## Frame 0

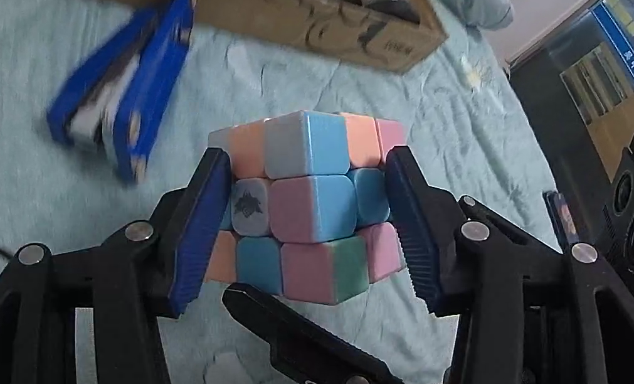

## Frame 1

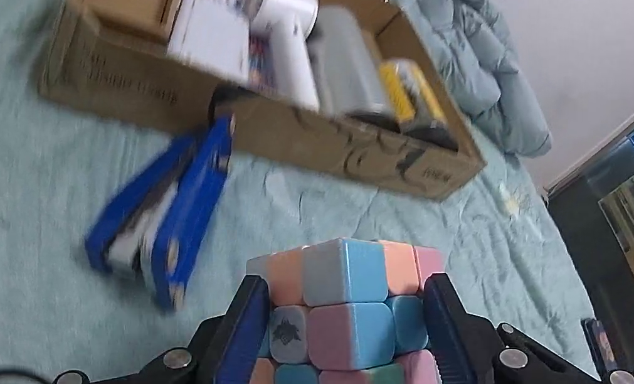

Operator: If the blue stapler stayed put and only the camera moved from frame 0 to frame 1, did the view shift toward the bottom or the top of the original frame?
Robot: the top
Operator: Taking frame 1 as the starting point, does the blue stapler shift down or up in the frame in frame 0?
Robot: up
